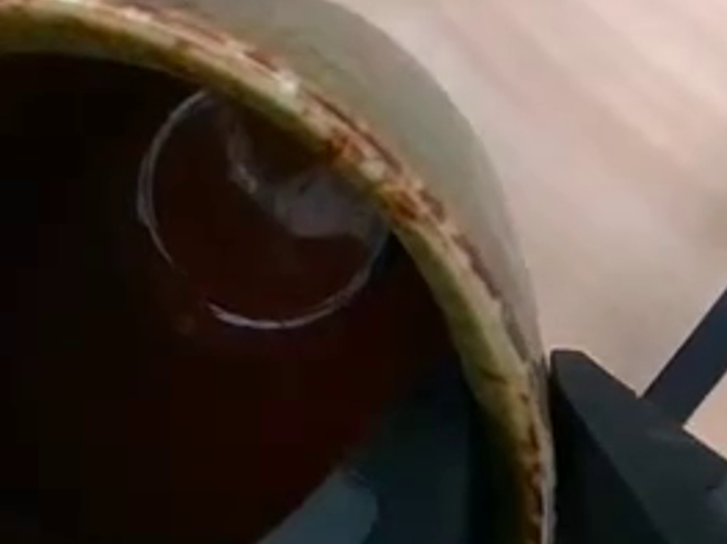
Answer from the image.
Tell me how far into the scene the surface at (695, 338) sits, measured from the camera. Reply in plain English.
The surface at (695, 338) is at a depth of 18.5 centimetres.
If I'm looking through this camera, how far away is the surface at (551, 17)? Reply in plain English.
The surface at (551, 17) is at a depth of 21.6 centimetres.
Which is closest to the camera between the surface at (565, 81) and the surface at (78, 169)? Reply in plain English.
The nearer to the camera, of the surface at (565, 81) and the surface at (78, 169), is the surface at (78, 169).
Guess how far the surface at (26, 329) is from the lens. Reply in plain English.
The depth at the surface at (26, 329) is 15.2 centimetres.
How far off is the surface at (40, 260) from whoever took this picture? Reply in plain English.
The surface at (40, 260) is at a depth of 15.5 centimetres.
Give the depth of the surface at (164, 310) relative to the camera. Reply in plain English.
The distance from the camera to the surface at (164, 310) is 16.7 centimetres.
